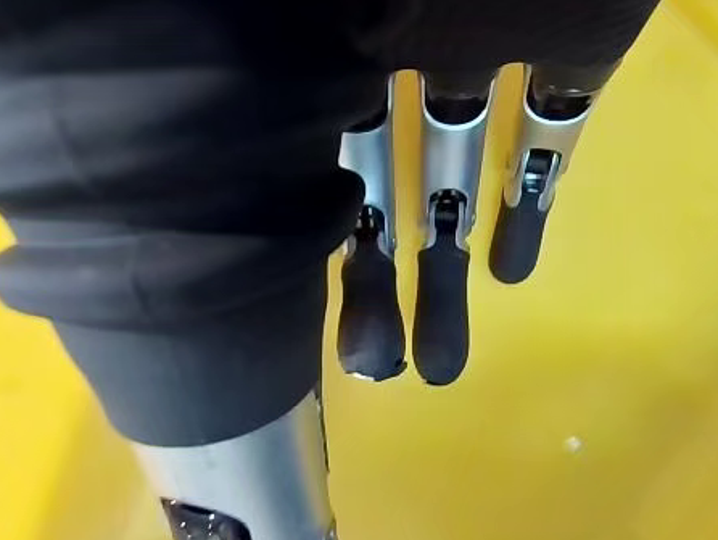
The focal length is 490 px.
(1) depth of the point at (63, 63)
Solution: About 1.7 inches
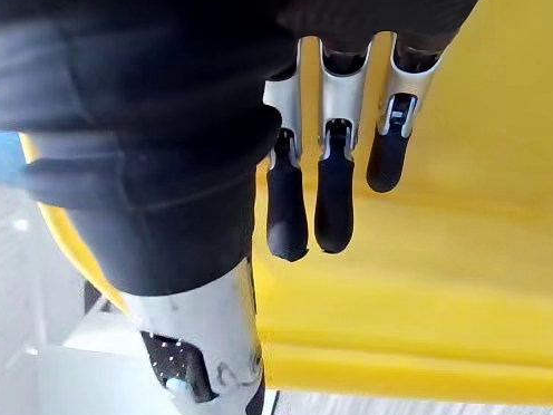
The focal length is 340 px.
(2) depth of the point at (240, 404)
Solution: About 3.1 inches
